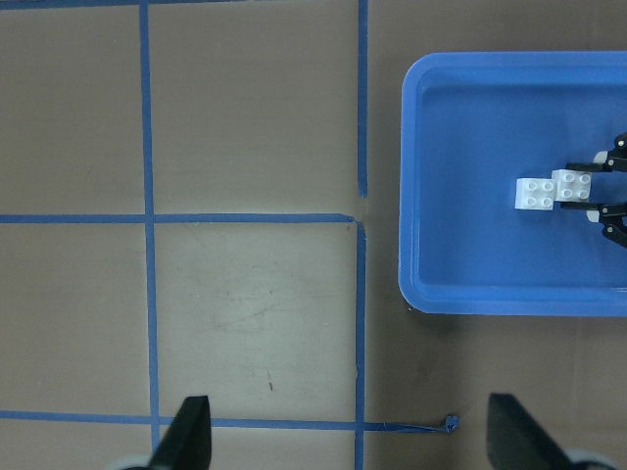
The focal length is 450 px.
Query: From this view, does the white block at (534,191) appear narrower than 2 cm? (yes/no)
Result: no
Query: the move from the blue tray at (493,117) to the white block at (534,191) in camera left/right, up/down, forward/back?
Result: right 3.6 cm, down 8.1 cm and back 1.7 cm
